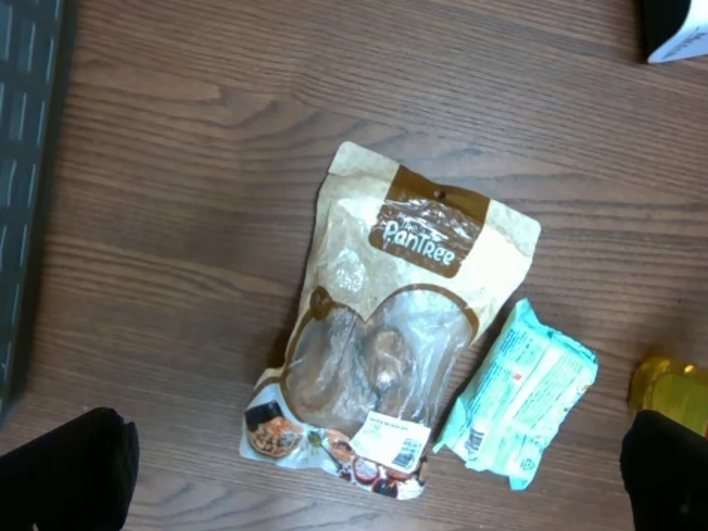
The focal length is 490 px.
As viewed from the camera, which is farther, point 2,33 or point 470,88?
point 470,88

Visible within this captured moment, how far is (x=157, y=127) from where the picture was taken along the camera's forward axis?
1.098 feet

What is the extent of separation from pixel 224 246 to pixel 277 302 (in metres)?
0.054

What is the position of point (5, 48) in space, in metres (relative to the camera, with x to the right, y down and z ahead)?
(-0.169, -0.105, 0.237)

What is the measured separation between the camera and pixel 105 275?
0.342 meters

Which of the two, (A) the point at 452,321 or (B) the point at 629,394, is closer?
(A) the point at 452,321

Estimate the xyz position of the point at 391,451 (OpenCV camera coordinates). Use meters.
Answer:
(0.025, 0.126, 0.328)

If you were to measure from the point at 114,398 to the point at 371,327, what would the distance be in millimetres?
194

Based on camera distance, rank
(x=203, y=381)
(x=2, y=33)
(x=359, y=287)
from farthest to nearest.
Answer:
1. (x=203, y=381)
2. (x=359, y=287)
3. (x=2, y=33)

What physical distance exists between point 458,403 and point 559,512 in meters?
0.134

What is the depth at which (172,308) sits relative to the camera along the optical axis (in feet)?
1.136

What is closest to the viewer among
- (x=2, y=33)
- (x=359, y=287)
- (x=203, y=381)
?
(x=2, y=33)

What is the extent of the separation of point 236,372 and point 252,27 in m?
0.242

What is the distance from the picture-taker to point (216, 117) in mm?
336

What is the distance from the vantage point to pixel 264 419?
0.324 m

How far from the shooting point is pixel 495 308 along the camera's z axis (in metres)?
0.346

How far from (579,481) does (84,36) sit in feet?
1.597

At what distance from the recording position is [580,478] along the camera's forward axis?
376 millimetres

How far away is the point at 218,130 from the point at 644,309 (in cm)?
34.3

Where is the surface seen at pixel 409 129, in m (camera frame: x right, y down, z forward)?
(0.039, -0.097, 0.344)

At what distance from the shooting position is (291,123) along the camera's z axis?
339 mm

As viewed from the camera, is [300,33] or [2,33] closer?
[2,33]

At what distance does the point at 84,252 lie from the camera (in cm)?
34.0
